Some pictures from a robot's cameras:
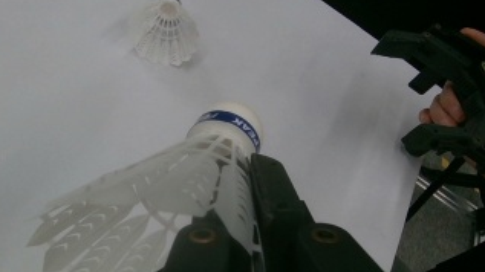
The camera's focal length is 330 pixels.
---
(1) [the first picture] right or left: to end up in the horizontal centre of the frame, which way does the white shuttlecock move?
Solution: right
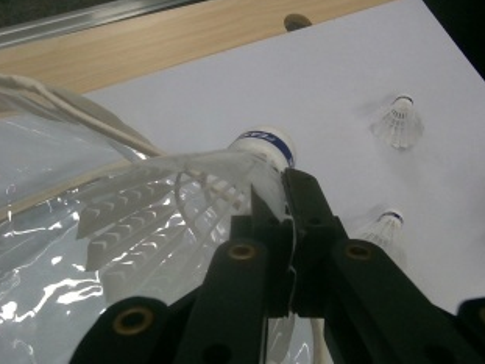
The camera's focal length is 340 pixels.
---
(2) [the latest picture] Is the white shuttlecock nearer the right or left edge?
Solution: right
